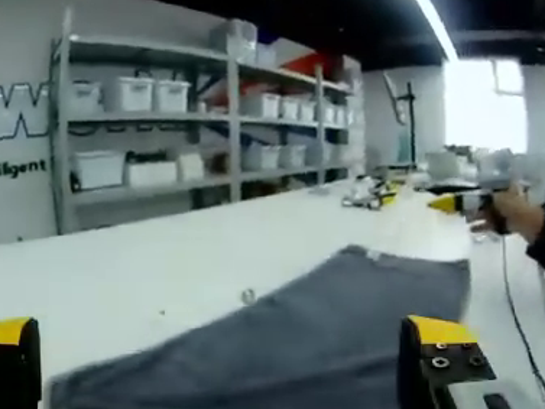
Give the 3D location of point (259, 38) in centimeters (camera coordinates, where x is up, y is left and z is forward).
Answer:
(225.4, 10.3, 376.0)

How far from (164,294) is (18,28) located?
103.78 inches

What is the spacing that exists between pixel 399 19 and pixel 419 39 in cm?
91.6

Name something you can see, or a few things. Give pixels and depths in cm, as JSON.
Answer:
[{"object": "white table", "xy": [125, 275], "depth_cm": 58.0}, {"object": "dark grey terry towel", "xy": [255, 399], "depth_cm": 28.3}, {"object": "wall lettering", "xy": [16, 117], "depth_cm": 170.9}]

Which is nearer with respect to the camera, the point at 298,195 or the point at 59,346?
the point at 59,346

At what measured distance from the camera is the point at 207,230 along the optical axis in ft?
3.06

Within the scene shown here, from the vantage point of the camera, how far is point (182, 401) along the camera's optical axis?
270 mm

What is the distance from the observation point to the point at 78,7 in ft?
6.26

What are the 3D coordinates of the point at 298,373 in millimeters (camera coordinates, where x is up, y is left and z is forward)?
(-201, -39, 328)

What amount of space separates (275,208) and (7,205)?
6.924 feet

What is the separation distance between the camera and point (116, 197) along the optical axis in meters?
2.00

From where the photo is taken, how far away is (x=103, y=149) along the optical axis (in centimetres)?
235.7

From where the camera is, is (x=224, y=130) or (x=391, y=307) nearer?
(x=391, y=307)

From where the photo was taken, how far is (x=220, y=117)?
254.3 cm

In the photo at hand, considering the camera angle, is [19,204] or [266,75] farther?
[266,75]

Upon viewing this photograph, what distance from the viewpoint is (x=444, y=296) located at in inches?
18.95

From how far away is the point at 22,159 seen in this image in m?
1.80

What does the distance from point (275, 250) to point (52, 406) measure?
0.62 m
